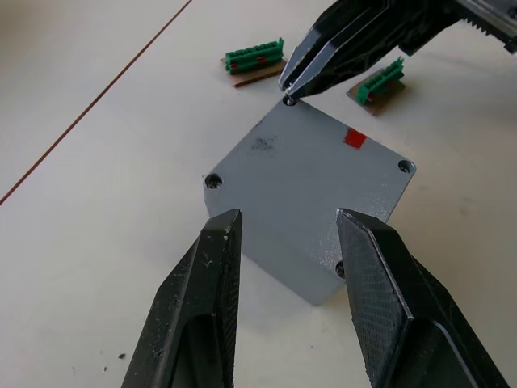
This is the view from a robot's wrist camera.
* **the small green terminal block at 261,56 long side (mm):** 45
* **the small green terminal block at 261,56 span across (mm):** 15
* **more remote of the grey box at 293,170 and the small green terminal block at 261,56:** small green terminal block
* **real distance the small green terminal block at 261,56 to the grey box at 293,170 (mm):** 133
